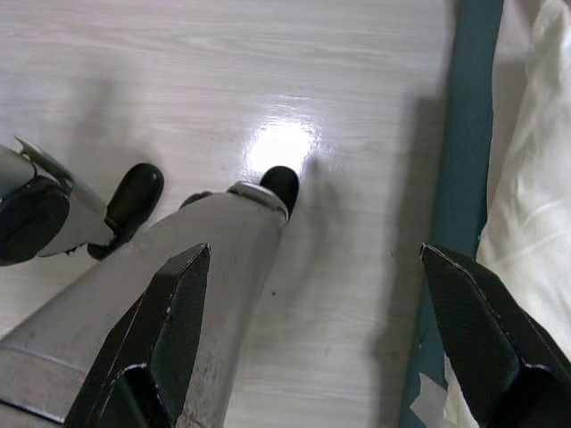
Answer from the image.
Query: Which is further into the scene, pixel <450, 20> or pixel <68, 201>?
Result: pixel <450, 20>
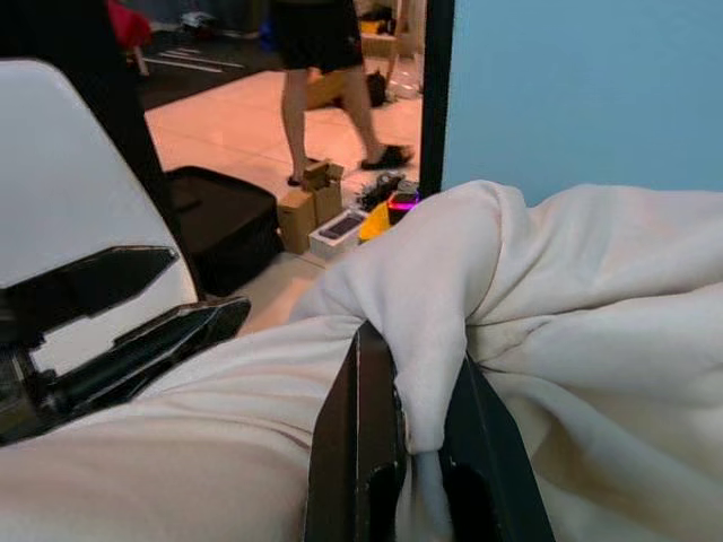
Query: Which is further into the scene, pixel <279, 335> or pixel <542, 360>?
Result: pixel <279, 335>
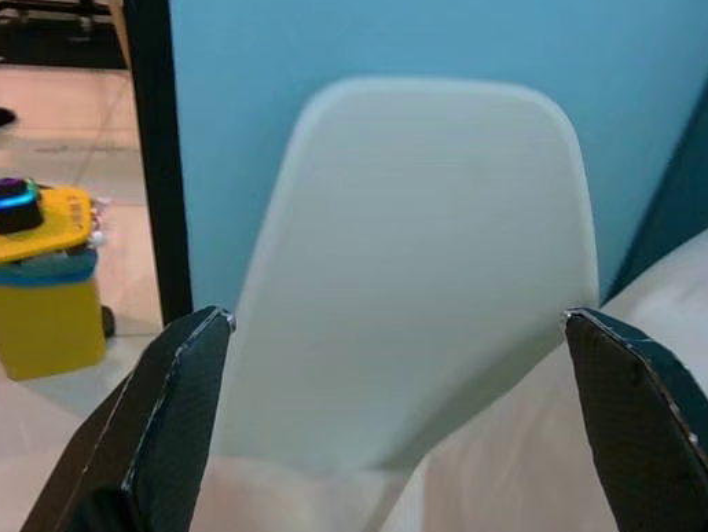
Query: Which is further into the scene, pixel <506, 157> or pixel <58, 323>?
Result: pixel <58, 323>
